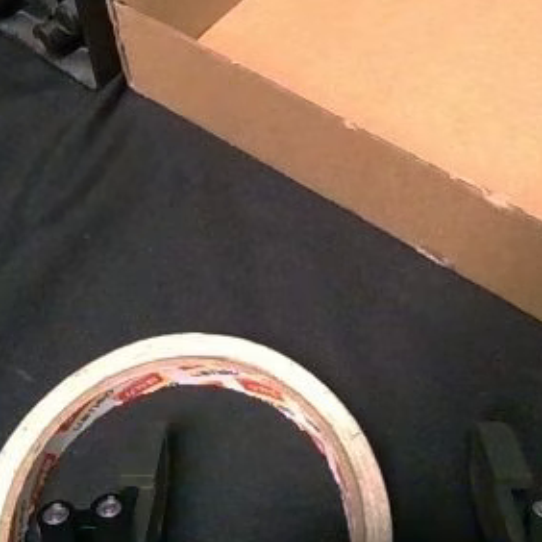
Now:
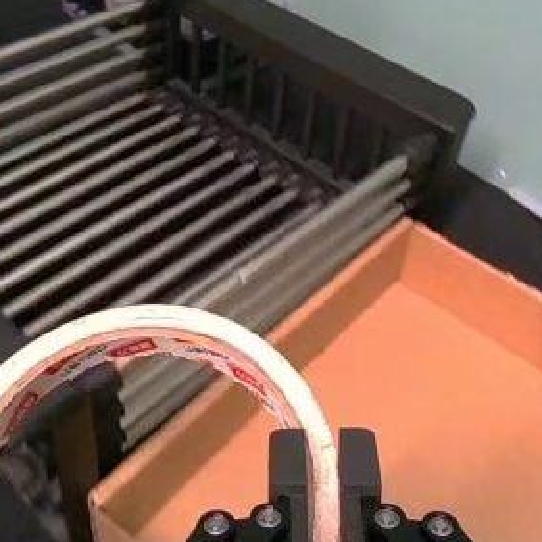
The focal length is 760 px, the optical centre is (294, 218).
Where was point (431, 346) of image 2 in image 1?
out of view
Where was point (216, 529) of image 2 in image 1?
on the gripper
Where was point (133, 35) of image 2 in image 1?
out of view
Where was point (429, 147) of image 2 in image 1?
out of view
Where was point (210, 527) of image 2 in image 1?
on the gripper
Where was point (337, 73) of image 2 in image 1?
out of view
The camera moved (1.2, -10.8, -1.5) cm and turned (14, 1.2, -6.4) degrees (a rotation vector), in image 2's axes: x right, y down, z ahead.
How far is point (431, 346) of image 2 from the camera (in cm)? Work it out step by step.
Same point in image 1: out of view, so can't triangulate
Depth ≈ 35.8 cm
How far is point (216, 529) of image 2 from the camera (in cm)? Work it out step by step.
Same point in image 1: it moves with the camera, so can't triangulate
Depth ≈ 14.8 cm
